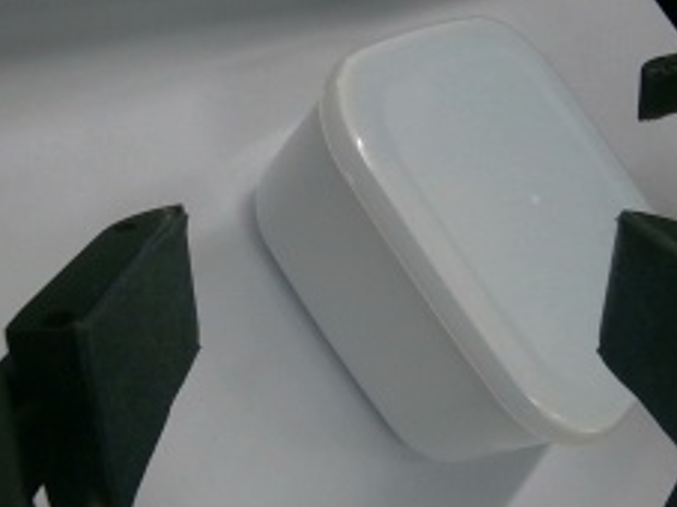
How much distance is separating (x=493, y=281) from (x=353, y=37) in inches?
6.27

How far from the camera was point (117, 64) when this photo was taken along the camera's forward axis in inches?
8.32

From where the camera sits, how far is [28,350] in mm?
74

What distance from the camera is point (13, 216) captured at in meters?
0.172

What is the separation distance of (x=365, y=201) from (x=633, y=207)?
11.2 centimetres

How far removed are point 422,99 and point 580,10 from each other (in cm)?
30.7

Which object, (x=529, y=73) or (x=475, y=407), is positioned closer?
(x=475, y=407)

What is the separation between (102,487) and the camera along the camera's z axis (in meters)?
0.080

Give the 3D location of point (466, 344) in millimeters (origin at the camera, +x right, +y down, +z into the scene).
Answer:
(32, 22, 158)

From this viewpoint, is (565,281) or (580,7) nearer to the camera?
(565,281)

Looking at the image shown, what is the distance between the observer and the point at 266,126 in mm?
234

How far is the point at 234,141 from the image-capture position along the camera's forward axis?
22.3 centimetres

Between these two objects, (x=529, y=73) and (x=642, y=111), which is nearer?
(x=529, y=73)

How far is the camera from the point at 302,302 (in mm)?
209

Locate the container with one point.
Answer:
(457, 231)

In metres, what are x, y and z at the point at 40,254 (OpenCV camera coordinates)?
(-0.078, 0.000, 0.172)

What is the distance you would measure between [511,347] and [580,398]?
24mm

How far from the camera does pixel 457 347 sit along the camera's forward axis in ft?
0.537
